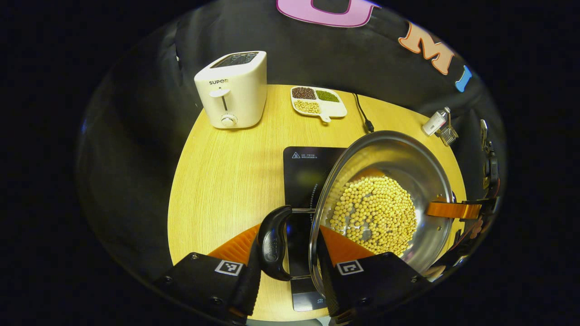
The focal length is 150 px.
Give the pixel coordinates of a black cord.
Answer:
(362, 112)

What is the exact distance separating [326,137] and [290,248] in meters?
0.276

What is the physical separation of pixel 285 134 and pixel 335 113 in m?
0.169

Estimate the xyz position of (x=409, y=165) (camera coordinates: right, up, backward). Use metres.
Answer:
(0.216, -0.001, -0.197)

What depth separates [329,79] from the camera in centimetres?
44.1

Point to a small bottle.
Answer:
[434,122]

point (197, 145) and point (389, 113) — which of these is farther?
point (389, 113)

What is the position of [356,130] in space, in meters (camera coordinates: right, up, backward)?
(0.185, 0.112, -0.362)

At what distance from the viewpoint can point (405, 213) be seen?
19.5 cm

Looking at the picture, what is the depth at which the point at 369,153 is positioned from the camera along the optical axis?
0.620ft

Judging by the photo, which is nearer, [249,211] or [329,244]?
[329,244]

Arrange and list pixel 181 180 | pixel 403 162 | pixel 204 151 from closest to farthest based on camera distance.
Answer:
pixel 403 162
pixel 181 180
pixel 204 151

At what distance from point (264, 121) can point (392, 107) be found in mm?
574

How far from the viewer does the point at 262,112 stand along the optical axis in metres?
0.322

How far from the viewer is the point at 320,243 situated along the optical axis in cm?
10.5

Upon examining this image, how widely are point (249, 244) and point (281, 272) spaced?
4.0 cm

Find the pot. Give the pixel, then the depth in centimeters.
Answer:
[385,150], 19.1 centimeters

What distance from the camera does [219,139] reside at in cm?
29.3

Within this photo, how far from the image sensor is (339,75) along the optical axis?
1.357 ft

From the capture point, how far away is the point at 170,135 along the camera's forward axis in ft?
1.206

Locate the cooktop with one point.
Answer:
(306, 174)

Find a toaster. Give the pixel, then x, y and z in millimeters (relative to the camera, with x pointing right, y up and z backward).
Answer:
[233,91], at (-100, 148, -208)
